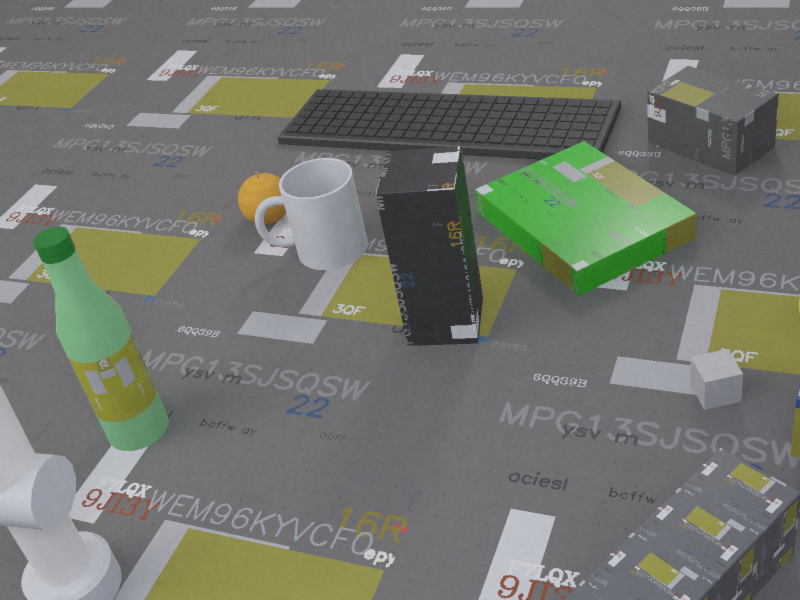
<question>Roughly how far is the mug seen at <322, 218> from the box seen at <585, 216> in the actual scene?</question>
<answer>Approx. 0.281 m</answer>
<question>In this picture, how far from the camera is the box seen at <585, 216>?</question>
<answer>Approx. 1.105 m</answer>
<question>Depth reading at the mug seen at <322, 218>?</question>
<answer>Approx. 1.119 m</answer>
